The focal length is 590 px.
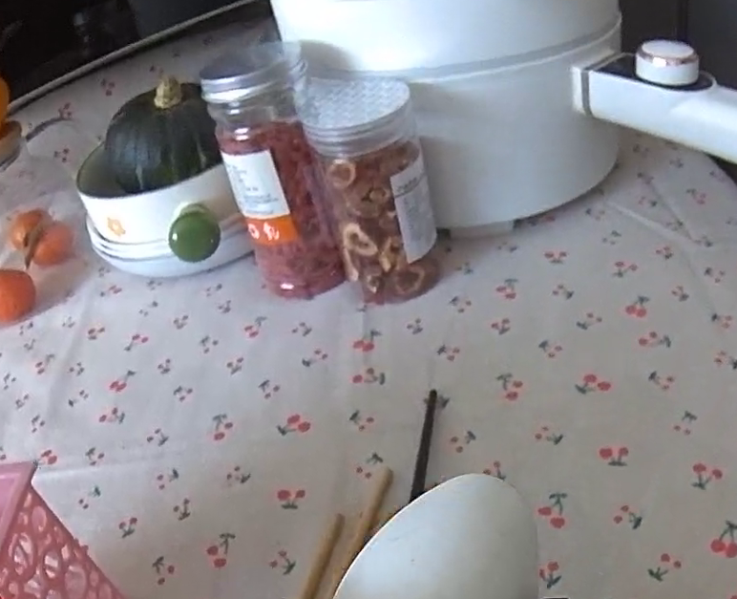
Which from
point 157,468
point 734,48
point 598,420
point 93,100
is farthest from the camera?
point 93,100

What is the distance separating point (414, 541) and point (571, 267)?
32.3 centimetres

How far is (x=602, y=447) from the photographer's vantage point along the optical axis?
1.000 ft

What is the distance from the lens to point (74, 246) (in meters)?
0.55

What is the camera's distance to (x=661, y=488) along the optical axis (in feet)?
0.92

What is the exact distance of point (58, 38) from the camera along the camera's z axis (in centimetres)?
55.6

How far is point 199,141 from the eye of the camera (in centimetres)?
46.2

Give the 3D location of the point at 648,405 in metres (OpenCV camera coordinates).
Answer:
(0.135, 0.048, 0.319)

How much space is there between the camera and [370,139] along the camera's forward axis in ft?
1.17

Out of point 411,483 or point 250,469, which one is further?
point 250,469

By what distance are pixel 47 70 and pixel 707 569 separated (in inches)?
24.23

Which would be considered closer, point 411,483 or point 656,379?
point 411,483

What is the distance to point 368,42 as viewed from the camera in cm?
37.3

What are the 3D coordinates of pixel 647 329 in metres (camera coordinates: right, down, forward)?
(0.149, 0.013, 0.359)

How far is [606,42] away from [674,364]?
7.91 inches

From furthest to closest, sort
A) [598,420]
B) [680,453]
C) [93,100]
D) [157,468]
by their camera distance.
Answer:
[93,100]
[157,468]
[598,420]
[680,453]

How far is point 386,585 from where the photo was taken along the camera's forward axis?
0.11 metres

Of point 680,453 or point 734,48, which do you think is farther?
point 734,48

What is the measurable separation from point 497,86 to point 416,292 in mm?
130

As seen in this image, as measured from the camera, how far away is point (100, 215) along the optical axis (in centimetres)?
45.6

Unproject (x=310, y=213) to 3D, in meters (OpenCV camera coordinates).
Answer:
(-0.034, -0.051, 0.410)

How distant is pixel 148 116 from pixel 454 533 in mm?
422

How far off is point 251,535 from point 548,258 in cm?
24.1
